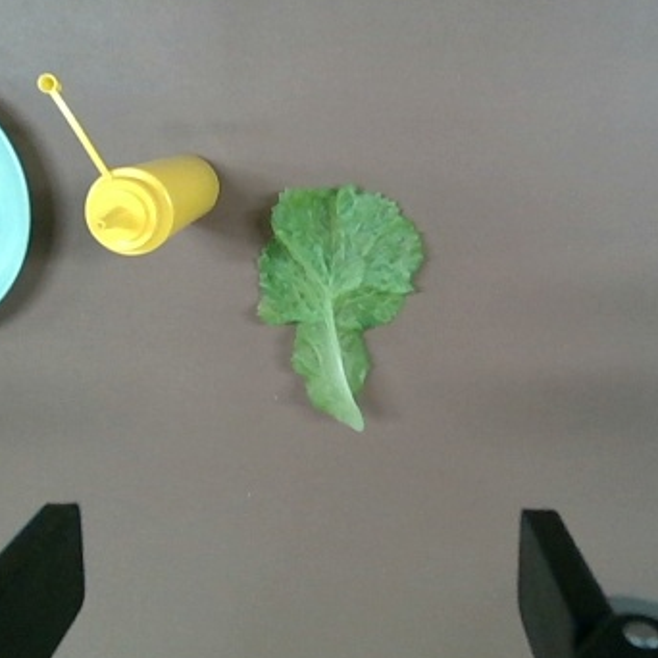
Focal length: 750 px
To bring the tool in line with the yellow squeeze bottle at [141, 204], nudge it left.
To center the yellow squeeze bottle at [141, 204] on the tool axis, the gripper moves 0.099 metres left and 0.060 metres up.
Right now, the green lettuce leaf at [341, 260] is 0.364 metres from the gripper tips.
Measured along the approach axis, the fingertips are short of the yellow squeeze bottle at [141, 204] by 0.231 metres.
